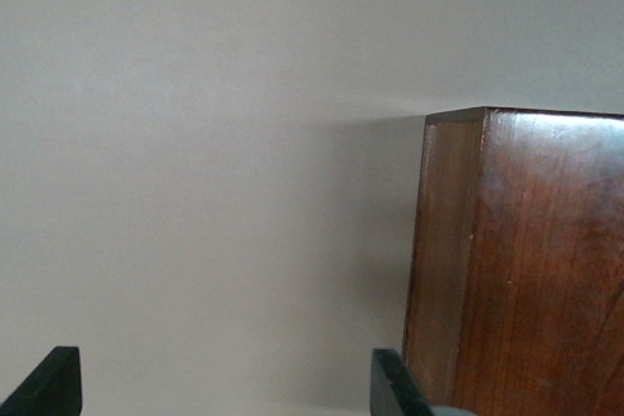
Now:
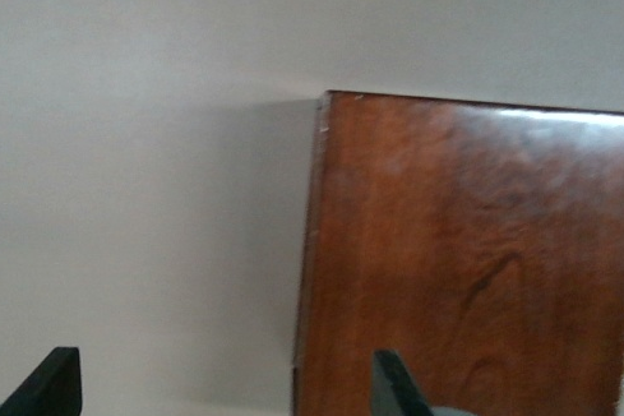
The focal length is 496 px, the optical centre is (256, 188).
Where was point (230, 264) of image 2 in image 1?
[341, 271]
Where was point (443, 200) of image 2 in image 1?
[592, 205]
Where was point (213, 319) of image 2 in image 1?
[324, 324]
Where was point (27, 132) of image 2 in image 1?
[148, 148]
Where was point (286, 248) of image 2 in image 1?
[395, 255]
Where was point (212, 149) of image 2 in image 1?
[325, 163]
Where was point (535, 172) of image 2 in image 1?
out of view
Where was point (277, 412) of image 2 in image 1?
hidden
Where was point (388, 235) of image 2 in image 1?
[540, 237]
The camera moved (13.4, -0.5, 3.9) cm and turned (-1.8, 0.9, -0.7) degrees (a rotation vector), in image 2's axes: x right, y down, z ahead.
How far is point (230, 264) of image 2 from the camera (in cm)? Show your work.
Match in image 1: (341, 271)
Lens distortion: small
Corrected for the turn = (341, 271) rotated by (1.8, -0.9, 0.7) degrees = (332, 256)
Shift in x = 332 − 230 = 102 px
Pixels from centre = 332 − 256 = 76 px
Depth = (focal length × move right − pixels from centre × move ahead) / shift = (496 × 13.4 − 76 × 3.9) / 102 = (6646.4 − 296.4) / 102 = 6350 / 102 = 62.3 cm
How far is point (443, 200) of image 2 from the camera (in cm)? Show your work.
Match in image 1: (592, 205)
Lens distortion: small
Corrected for the turn = (592, 205) rotated by (1.8, -0.9, 0.7) degrees = (580, 193)
Shift in x = 580 − 443 = 137 px
Pixels from centre = 580 − 256 = 324 px
Depth = (focal length × move right − pixels from centre × move ahead) / shift = (496 × 13.4 − 324 × 3.9) / 137 = (6646.4 − 1263.6) / 137 = 5382.8 / 137 = 39.3 cm
